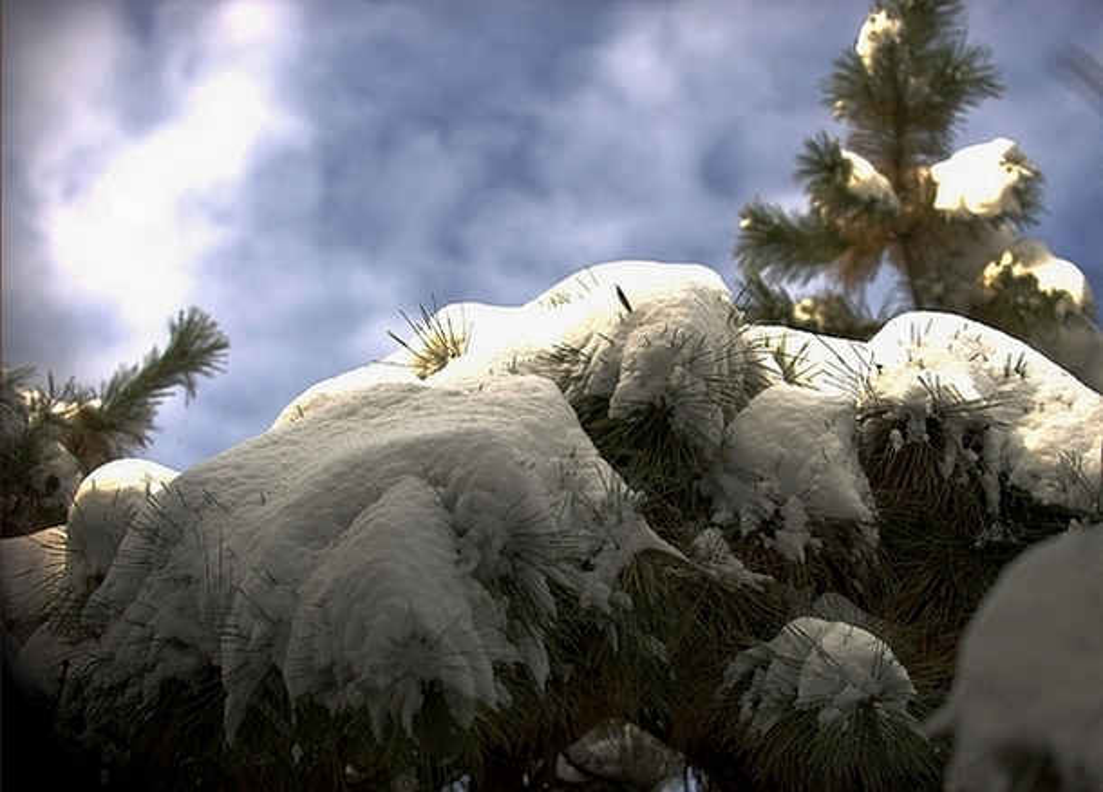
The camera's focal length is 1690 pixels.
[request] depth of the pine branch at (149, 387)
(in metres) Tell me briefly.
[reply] The z-distance from the camera to the pine branch at (149, 387) is 2.24 m.
